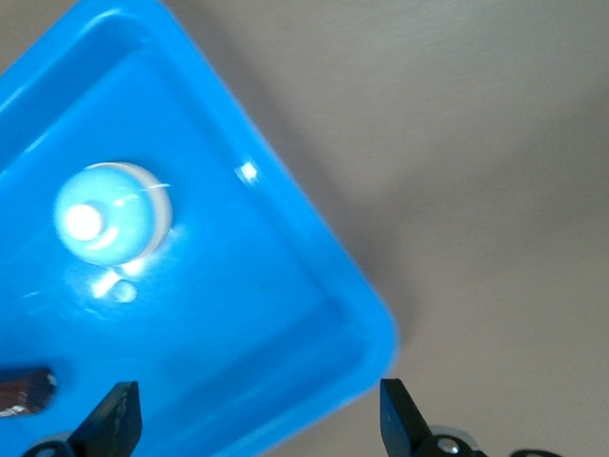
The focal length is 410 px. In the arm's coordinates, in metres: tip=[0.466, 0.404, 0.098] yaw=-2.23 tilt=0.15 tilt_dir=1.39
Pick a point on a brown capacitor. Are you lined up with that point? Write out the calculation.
Brown capacitor: pixel (3, 393)
Spot straight below the gripper: (288, 305)
Error right in the image ≈ -0.182 m
Error up in the image ≈ -0.055 m
Image right, in the arm's axes = (cos(yaw), sin(yaw)) = (cos(-2.23), sin(-2.23)) = (-0.612, -0.790)
Image up, in the arm's axes = (-sin(yaw), cos(yaw)) = (0.790, -0.612)
Move = error right * image right + error up * image up = -0.182 * (-0.612, -0.790) + (-0.055) * (0.790, -0.612) = (0.068, 0.177) m
New position = tip + move = (0.466, 0.404) + (0.068, 0.177) = (0.534, 0.581) m
Distance to move = sqrt(0.068^2 + 0.177^2) = 0.190 m
Lined up (within 0.02 m)? 0.190 >= 0.02, so no
